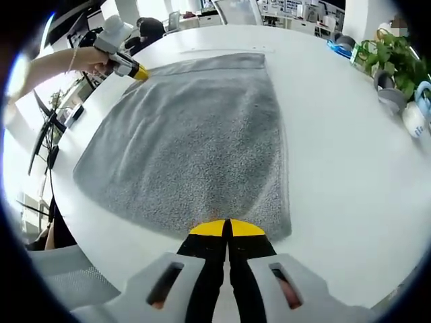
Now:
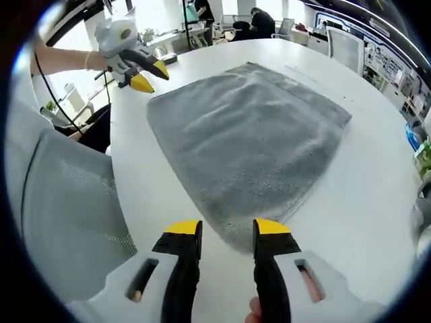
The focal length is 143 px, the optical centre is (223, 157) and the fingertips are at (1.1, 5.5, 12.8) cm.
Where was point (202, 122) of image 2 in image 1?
[129, 155]
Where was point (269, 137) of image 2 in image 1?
[203, 119]
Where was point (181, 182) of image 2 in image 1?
[152, 230]
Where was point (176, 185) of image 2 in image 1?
[147, 235]
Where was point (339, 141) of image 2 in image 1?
[269, 80]
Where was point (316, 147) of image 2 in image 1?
[255, 95]
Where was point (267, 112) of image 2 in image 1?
[183, 100]
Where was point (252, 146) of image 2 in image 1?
[193, 140]
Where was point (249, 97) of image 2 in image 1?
[158, 101]
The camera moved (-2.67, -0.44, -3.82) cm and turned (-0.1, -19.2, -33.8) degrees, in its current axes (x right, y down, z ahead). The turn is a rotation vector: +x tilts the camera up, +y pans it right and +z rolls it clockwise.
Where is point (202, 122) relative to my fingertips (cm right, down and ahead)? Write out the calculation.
Match in image 1: (129, 155)
Lens distortion: too large to triangulate
Estimated depth ≈ 23.9 cm
Right of the camera ≈ -3.6 cm
Down from the camera ≈ -6.1 cm
From the fingertips = (right, down, depth) − fingertips = (-3.6, -6.1, 23.9) − (1.1, 5.5, 12.8) = (-4.7, -11.6, 11.1) cm
Would closing now pinch that exact spot? no
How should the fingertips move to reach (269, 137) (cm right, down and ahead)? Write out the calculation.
Match in image 1: (203, 119)
Lens distortion: too large to triangulate
Estimated depth ≈ 20.6 cm
Right of the camera ≈ 7.0 cm
Down from the camera ≈ -3.0 cm
From the fingertips = (right, down, depth) − fingertips = (7.0, -3.0, 20.6) − (1.1, 5.5, 12.8) = (5.9, -8.5, 7.8) cm
Would closing now pinch that exact spot? no
